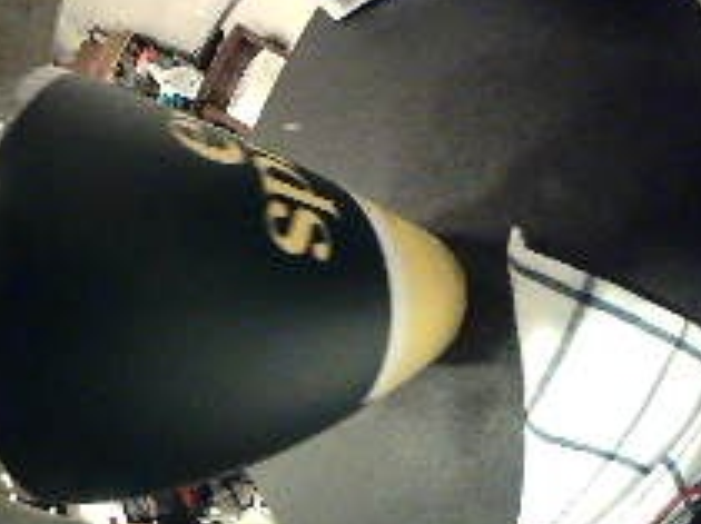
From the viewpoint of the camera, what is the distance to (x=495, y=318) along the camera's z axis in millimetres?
110

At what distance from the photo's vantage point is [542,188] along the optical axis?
4.00 inches

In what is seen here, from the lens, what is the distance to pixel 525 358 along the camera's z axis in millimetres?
85

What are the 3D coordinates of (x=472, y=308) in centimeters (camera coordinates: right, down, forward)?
(6.0, 2.4, 11.8)

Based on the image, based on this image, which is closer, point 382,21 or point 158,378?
point 158,378

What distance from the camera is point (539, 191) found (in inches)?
4.03

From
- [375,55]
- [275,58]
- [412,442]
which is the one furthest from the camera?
[275,58]

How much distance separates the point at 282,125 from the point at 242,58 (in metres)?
0.85

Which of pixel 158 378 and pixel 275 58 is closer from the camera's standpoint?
pixel 158 378

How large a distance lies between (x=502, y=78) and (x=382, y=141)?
0.10 metres

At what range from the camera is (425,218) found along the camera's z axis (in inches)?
5.60

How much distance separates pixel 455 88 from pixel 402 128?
47mm

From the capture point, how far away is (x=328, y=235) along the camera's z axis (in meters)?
0.05

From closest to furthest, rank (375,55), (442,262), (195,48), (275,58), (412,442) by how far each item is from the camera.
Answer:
(442,262) < (412,442) < (375,55) < (275,58) < (195,48)

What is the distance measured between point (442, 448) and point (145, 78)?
136.0 centimetres

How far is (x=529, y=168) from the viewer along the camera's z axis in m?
0.11

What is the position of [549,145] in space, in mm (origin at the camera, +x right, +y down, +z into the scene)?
(103, -56, 99)

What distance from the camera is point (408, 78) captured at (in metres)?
0.17

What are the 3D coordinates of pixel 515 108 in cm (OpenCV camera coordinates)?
(9.6, -8.4, 11.1)

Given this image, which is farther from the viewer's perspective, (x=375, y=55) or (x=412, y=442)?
(x=375, y=55)

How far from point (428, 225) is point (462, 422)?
0.350 feet

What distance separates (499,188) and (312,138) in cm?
18.9

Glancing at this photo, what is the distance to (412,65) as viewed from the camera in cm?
16.4
